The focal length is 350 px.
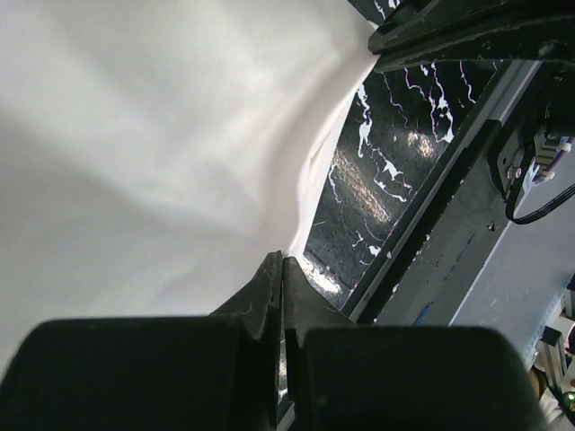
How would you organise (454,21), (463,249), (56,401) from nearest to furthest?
(56,401) < (454,21) < (463,249)

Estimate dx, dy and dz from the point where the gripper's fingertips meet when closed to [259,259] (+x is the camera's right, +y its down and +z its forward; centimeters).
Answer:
(-1.2, 0.0, 1.6)

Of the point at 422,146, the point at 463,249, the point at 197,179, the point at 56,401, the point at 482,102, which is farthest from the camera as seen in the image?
the point at 463,249

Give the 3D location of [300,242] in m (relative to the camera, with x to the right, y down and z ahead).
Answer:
(0.006, 0.012, 0.179)

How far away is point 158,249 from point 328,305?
81 mm

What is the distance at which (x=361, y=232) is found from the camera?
23.1 centimetres

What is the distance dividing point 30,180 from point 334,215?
14.8 centimetres

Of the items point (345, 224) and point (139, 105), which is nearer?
point (139, 105)

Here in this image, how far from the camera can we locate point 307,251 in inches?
8.07

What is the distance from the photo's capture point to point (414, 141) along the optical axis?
0.24 m

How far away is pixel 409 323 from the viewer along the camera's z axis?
0.987 ft

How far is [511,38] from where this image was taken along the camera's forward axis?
10.6 centimetres

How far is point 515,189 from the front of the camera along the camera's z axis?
0.34 metres

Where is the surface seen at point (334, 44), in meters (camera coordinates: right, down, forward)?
(0.021, -0.079, 0.157)

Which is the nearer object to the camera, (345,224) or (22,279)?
(22,279)

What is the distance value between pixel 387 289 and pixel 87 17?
0.816ft

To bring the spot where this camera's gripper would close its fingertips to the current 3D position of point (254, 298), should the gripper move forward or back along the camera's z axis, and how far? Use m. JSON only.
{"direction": "back", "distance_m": 0.054}

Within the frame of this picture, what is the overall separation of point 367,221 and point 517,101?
20.5 centimetres

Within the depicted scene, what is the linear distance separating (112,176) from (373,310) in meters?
0.21

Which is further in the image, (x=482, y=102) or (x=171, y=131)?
(x=482, y=102)

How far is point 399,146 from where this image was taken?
230 millimetres

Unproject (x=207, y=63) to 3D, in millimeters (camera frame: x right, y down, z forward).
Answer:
(-31, -60, 134)

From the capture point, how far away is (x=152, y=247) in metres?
0.14

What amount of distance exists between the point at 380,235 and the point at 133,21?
0.19 metres

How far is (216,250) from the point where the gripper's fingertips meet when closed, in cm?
3.1

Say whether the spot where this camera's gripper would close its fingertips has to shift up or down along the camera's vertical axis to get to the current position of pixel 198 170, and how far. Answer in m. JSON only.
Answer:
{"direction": "up", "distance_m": 0.039}

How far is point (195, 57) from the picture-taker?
0.429ft
